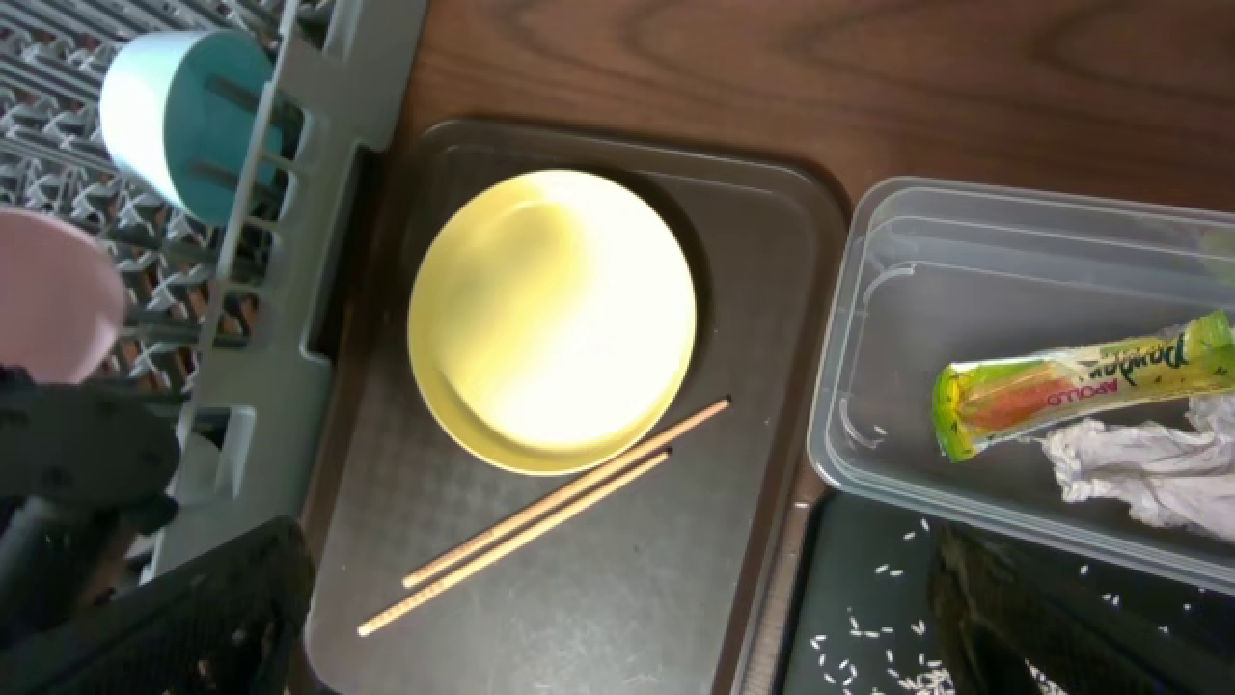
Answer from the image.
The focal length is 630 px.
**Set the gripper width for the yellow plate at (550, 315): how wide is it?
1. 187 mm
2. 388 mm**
1. 187 mm

